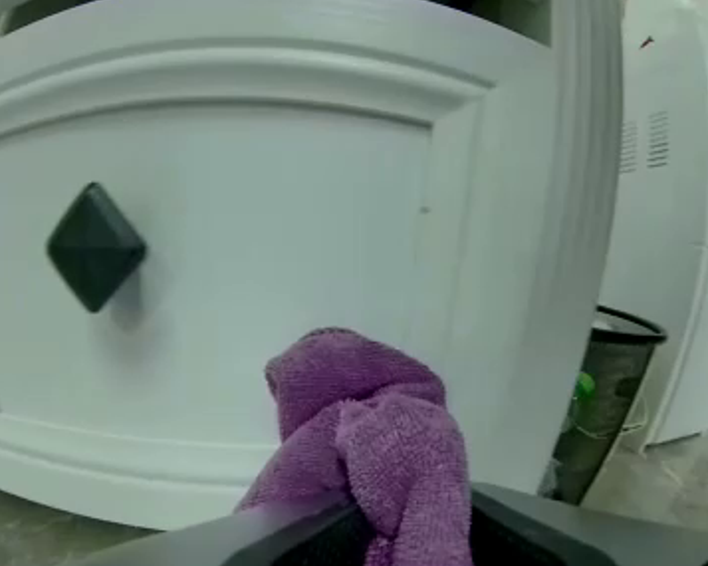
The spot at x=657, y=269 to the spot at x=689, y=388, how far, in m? 0.26m
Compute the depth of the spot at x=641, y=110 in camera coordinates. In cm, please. 45cm
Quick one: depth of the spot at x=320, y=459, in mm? 88mm
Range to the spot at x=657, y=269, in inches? 16in
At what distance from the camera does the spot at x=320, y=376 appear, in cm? 10cm
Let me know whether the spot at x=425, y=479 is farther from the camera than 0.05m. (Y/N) Y
